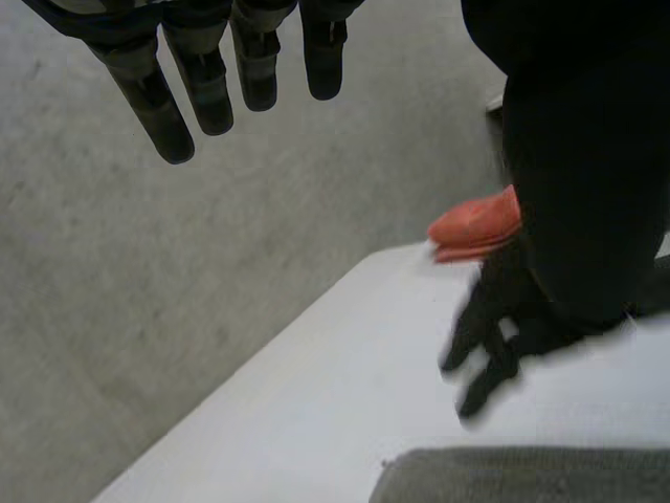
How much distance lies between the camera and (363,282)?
85.9 cm

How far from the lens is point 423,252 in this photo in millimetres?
847

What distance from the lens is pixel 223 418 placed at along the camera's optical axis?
60.3cm

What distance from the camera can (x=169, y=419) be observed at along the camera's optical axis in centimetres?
65.8

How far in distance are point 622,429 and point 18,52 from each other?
0.842 m

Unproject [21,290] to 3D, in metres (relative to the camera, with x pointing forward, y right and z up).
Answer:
(0.552, -0.427, -0.049)

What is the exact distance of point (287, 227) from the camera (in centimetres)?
88.0

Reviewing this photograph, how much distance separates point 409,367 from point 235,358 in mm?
379

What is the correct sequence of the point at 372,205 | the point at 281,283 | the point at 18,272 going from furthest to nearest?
1. the point at 372,205
2. the point at 281,283
3. the point at 18,272

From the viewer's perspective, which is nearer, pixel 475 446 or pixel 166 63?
pixel 475 446

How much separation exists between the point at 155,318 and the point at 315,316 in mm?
290

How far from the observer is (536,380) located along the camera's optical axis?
38.3 centimetres

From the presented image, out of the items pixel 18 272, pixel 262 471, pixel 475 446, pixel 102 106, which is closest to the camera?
pixel 475 446

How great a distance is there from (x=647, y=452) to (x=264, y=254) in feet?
2.205

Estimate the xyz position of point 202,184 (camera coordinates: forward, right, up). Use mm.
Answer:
(759, -247, 130)

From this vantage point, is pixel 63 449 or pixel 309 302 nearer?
pixel 63 449

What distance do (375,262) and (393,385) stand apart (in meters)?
0.482

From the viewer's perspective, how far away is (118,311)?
2.070 feet

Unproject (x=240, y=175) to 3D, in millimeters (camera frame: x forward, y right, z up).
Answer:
(818, -191, 158)

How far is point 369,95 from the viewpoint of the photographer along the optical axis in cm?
114.3

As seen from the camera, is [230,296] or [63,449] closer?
[63,449]

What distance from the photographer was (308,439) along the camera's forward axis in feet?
1.502

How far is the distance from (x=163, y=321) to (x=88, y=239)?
6.73 inches
